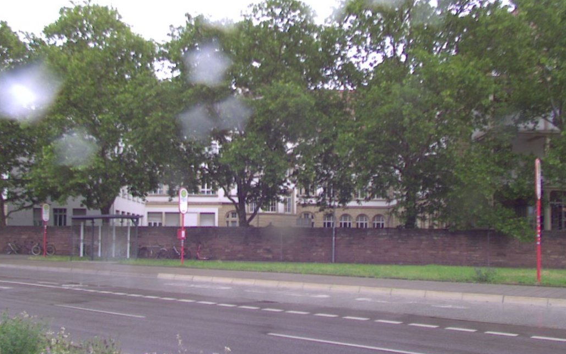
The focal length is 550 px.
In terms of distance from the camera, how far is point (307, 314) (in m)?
11.6

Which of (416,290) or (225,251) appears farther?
(225,251)

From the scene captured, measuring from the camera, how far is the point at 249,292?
54.0ft

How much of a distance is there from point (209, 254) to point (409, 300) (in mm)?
24098

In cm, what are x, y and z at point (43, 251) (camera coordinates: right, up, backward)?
(-1574, -476, -3509)

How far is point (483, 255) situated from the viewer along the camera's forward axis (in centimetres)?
3510

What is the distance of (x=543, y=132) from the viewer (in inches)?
1797

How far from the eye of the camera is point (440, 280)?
17768 millimetres

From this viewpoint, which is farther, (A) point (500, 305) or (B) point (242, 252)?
(B) point (242, 252)

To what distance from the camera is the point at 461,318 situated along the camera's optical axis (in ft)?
38.1

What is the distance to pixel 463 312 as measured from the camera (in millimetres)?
12278

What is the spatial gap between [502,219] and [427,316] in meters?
24.6

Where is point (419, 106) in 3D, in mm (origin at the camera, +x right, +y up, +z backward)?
(7412, 3732, -30948)

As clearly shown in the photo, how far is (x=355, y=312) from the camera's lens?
472 inches

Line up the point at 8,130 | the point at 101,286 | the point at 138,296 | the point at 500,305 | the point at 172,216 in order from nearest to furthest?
1. the point at 500,305
2. the point at 138,296
3. the point at 101,286
4. the point at 8,130
5. the point at 172,216

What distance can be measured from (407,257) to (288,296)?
2163cm

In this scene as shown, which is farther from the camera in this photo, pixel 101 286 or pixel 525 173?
pixel 525 173

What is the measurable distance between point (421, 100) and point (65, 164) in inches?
819

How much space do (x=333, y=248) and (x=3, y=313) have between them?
27.4 m

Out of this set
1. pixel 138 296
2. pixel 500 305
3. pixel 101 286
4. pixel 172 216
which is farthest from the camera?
pixel 172 216

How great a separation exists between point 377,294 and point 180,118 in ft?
66.1

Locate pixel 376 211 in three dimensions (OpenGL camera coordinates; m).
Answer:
(12.37, -4.51, -73.72)

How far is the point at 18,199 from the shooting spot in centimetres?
4690
